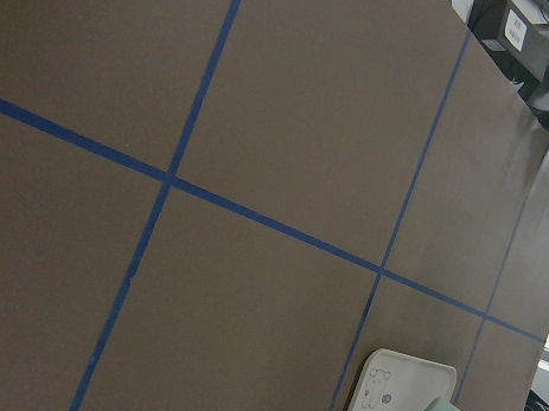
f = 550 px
* **farther from viewpoint the surface at (14, 358) vs the surface at (244, 181):** surface at (244, 181)
* **nearer to lens (the surface at (30, 154) / the surface at (483, 19)):** surface at (30, 154)
* **the surface at (429, 231) to the surface at (14, 358) straight line (centimeters):** 62.2
* **Euclidean distance the surface at (30, 154) to the surface at (244, 181) (centimeters):** 22.2
* **depth reading for the surface at (176, 18) (centimeters):** 51.6
* **the surface at (429, 231) depth (centimeters):** 87.8
